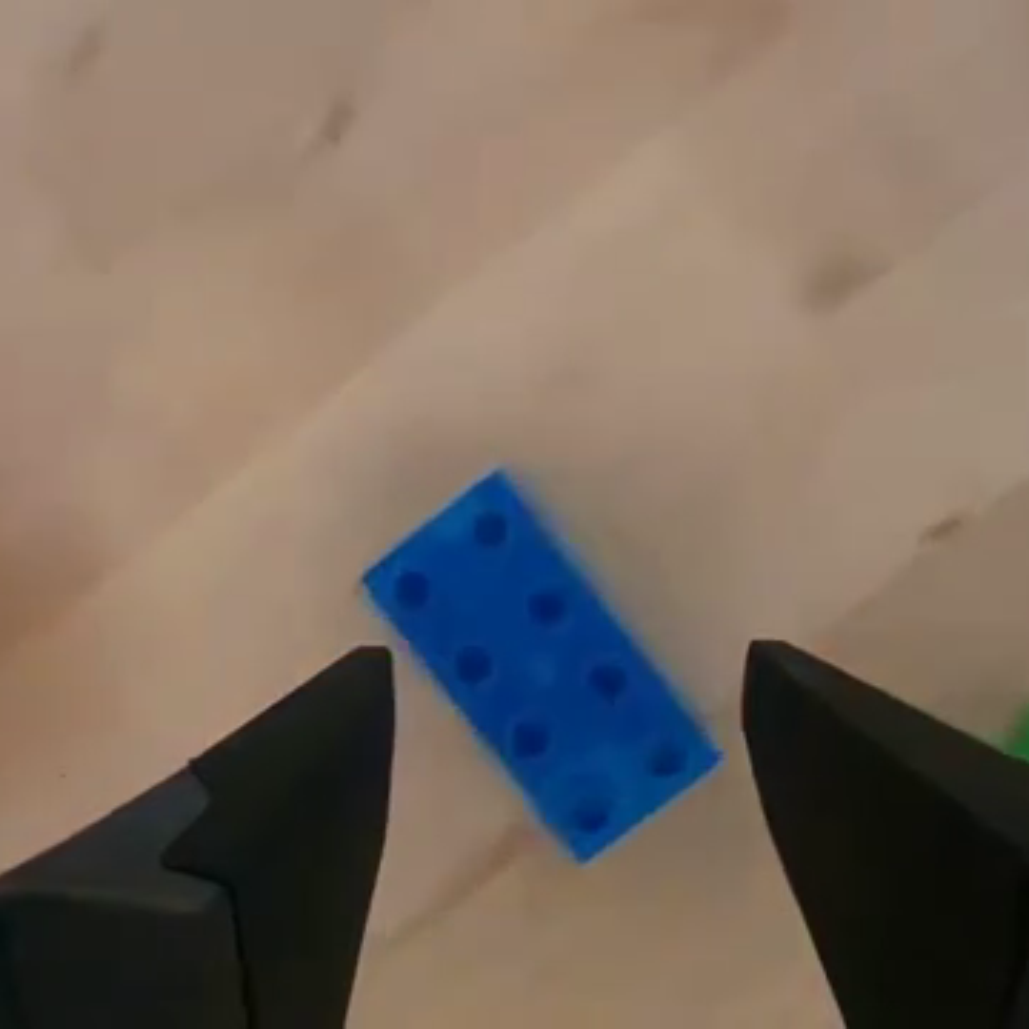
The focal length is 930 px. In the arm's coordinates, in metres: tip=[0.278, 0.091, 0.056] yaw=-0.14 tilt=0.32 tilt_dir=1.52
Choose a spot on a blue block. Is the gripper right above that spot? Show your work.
Blue block: pixel (541, 664)
Going straight down, the gripper lands at: (555, 629)
Gap right in the image ~ -0.002 m
Gap up in the image ~ -0.005 m
Image right, in the arm's axes = (cos(yaw), sin(yaw)) = (cos(-0.14), sin(-0.14)) = (0.990, -0.140)
Image up, in the arm's axes = (-sin(yaw), cos(yaw)) = (0.140, 0.990)
Move = gap right * image right + gap up * image up = -0.002 * (0.990, -0.140) + (-0.005) * (0.140, 0.990) = (-0.003, -0.005) m
New position = tip + move = (0.278, 0.091) + (-0.003, -0.005) = (0.275, 0.086) m
Length of the move = sqrt((-0.003)**2 + (-0.005)**2) = 0.006 m
Lined up (within 0.02 m)? 0.006 < 0.02, so yes
